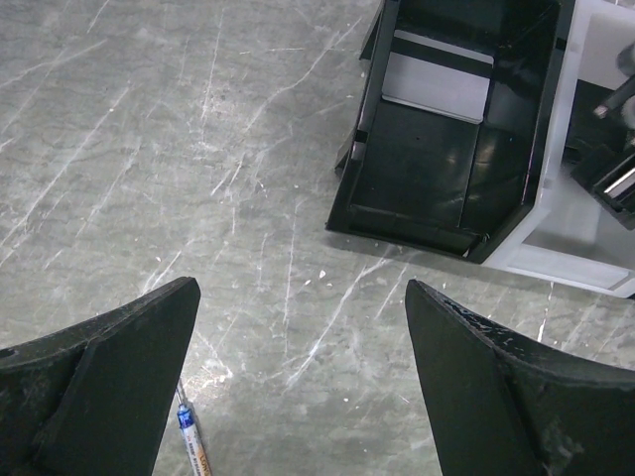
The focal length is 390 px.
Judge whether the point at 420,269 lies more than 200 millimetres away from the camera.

yes

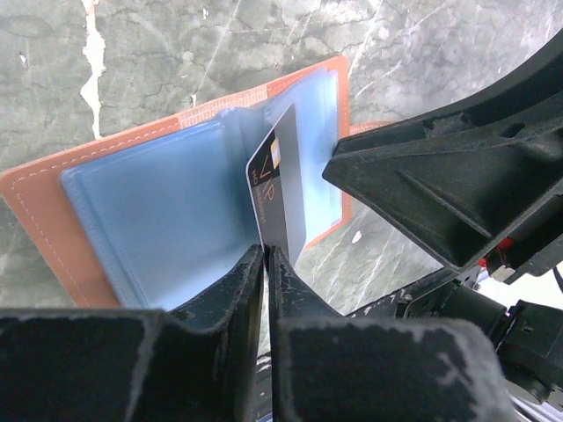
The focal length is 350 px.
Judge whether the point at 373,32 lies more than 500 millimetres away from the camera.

no

